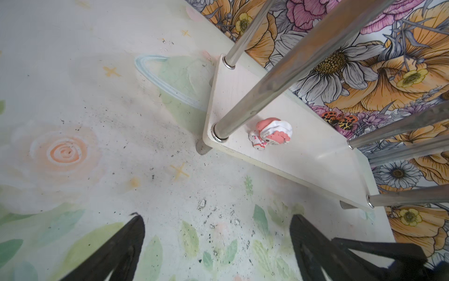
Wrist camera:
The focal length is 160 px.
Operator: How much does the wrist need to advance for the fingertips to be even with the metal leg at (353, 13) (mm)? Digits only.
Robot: 59
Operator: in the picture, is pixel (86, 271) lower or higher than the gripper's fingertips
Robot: lower
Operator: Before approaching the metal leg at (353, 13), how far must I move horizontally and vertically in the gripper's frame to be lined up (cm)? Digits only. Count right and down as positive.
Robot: +8.7, -10.7
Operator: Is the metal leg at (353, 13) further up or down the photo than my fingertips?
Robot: up
